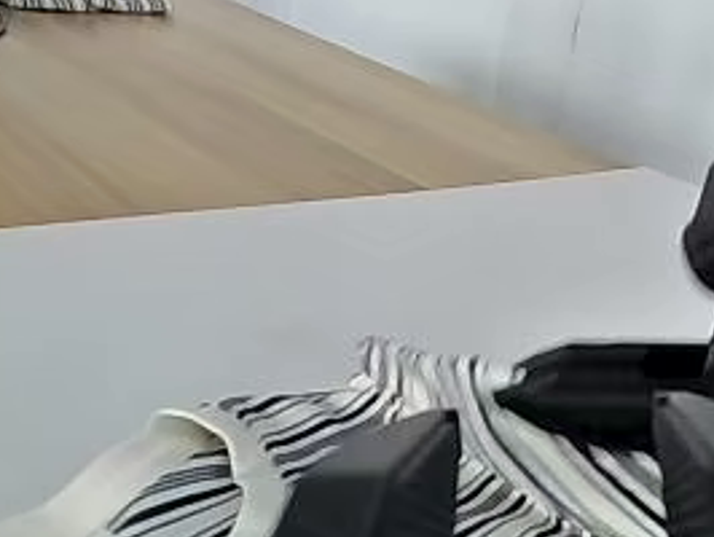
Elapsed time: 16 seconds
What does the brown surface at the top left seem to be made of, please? Wood or a wood-look laminate.
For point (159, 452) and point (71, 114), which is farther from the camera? Point (71, 114)
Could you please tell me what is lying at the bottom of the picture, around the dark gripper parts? It is a piece of striped fabric that looks like a garment.
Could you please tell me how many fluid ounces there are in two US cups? There are 16 US fluid ounces in two US cups.
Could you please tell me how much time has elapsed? 16 seconds.
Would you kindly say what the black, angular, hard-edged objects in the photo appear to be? Parts of robot grippers.
